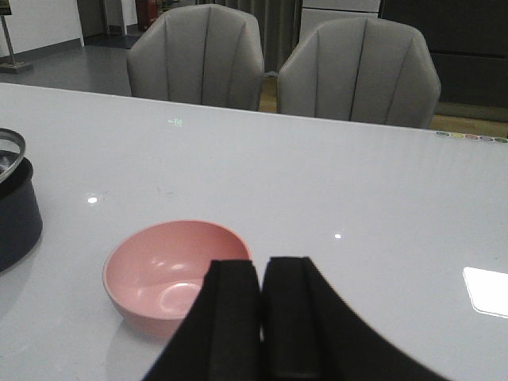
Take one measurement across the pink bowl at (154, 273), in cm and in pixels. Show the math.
True size ≈ 13.0 cm
Edges: (120, 314), (213, 224)
Size in the image = √((213 − 120)² + (314 − 224)²) = 129 px
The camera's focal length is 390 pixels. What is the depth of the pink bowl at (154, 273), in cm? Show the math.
Depth = focal length × true size / size in the image = 390 × 13.0 / 129 = 39.3 cm
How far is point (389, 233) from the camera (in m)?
0.510
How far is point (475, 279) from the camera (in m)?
0.441
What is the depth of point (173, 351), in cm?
7.2
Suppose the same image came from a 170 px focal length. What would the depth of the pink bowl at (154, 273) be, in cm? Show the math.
Depth = focal length × true size / size in the image = 170 × 13.0 / 129 = 17.1 cm
